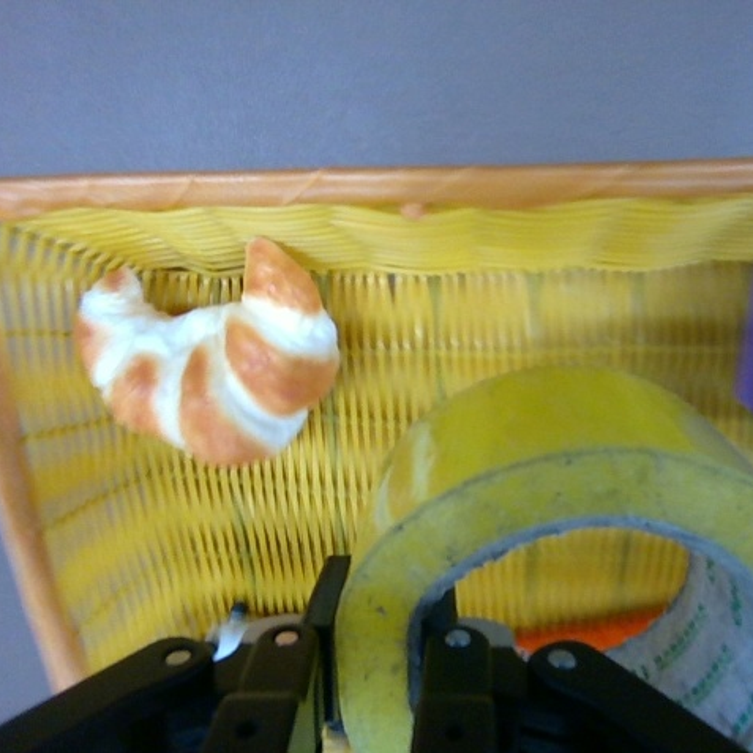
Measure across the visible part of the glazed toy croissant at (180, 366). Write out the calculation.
Actual size ≈ 9.8 cm
Edges: (93, 386), (338, 332)
Size in pixels = √((338 − 93)² + (386 − 332)²) = 251 px
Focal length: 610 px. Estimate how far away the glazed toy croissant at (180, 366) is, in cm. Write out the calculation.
Depth = focal length × actual size / size in pixels = 610 × 9.8 / 251 = 23.8 cm
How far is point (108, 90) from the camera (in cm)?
24.3
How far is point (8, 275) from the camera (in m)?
0.219
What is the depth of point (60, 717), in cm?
9.4
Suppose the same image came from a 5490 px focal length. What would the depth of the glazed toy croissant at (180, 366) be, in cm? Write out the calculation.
Depth = focal length × actual size / size in pixels = 5490 × 9.8 / 251 = 214.4 cm
